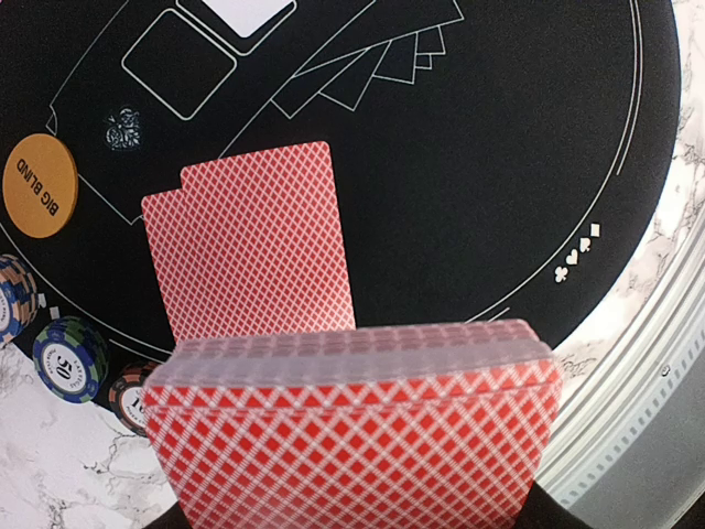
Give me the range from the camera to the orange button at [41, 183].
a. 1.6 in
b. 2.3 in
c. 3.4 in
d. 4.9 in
d.
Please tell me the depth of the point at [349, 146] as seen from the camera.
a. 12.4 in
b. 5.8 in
b.
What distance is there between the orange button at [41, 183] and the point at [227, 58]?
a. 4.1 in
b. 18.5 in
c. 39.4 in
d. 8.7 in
a.
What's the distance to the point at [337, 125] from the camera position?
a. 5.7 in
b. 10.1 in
a.
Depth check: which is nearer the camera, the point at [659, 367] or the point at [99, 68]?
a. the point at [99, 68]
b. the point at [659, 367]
a.
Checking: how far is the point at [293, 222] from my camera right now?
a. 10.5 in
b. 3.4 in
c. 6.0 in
c.
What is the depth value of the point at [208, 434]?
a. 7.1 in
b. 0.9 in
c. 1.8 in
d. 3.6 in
c.
